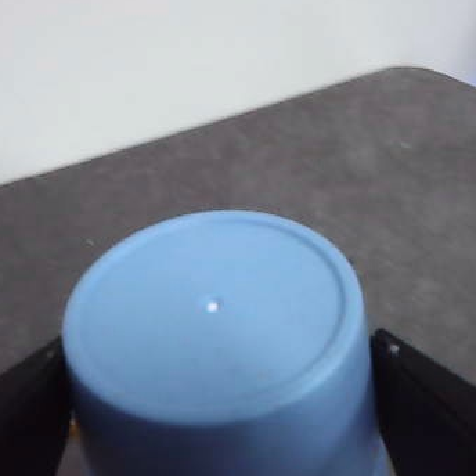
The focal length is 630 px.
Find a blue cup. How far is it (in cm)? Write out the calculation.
Position in the image: (215, 332)
Edge pixels: (76, 414), (369, 374)
Apparent size = √((369 - 76)² + (414 - 374)²) = 296 px
Actual size ≈ 5.2 cm
Depth = focal length × actual size / apparent size = 630 × 5.2 / 296 = 11.1 cm
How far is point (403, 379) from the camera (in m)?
0.111
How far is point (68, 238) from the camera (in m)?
0.565
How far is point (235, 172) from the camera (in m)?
0.654
